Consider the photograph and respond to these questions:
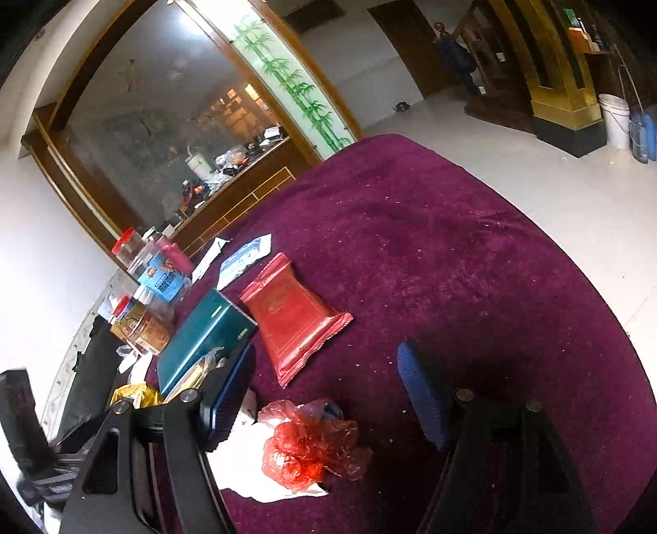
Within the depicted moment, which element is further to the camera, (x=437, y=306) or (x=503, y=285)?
(x=437, y=306)

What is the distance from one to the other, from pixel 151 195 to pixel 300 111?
1.059 m

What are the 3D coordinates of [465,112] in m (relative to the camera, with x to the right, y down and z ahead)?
(1.650, -1.966, 2.206)

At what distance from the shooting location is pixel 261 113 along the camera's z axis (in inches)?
41.48

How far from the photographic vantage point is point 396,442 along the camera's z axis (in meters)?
0.125

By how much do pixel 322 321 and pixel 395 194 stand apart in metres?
0.203

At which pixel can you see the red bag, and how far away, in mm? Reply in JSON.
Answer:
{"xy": [312, 444], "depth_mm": 124}

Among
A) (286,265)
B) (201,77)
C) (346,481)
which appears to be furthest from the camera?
(201,77)

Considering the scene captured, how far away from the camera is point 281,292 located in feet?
0.885

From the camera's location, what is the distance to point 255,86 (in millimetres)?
862

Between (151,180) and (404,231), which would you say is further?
(151,180)

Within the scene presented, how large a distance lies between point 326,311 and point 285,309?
0.049 m

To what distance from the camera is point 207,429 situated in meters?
0.064

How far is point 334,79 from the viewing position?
10.210 feet

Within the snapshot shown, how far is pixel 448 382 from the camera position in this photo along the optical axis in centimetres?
7.8

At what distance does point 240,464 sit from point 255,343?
0.490 ft

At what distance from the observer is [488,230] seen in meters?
0.183

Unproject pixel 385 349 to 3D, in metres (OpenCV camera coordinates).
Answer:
(0.043, 0.054, 0.178)
